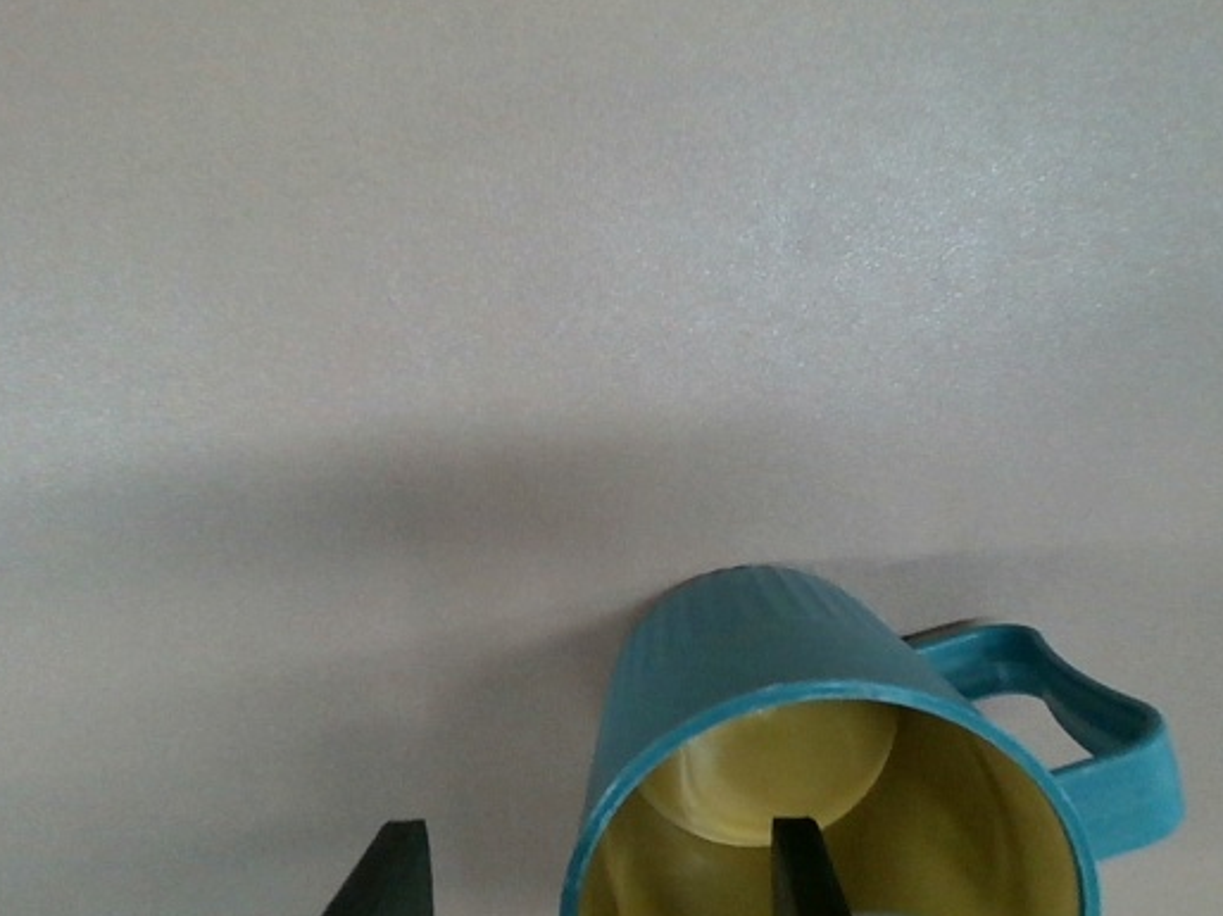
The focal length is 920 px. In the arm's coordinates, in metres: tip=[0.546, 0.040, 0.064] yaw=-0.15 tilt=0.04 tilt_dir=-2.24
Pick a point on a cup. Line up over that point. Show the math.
Cup: at (726, 664)
Going straight down, the gripper lands at: (599, 860)
Offset right in the image ≈ 0.022 m
Offset up in the image ≈ 0.039 m
Image right, in the arm's axes = (cos(yaw), sin(yaw)) = (cos(-0.15), sin(-0.15)) = (0.989, -0.149)
Image up, in the arm's axes = (-sin(yaw), cos(yaw)) = (0.149, 0.989)
Move = offset right * image right + offset up * image up = 0.022 * (0.989, -0.149) + 0.039 * (0.149, 0.989) = (0.028, 0.035) m
Goal = tip + move = (0.546, 0.040) + (0.028, 0.035) = (0.574, 0.075) m
Length of the move = sqrt(0.028^2 + 0.035^2) = 0.045 m
Lined up before the move (within 0.02 m)? 0.045 >= 0.02, so no
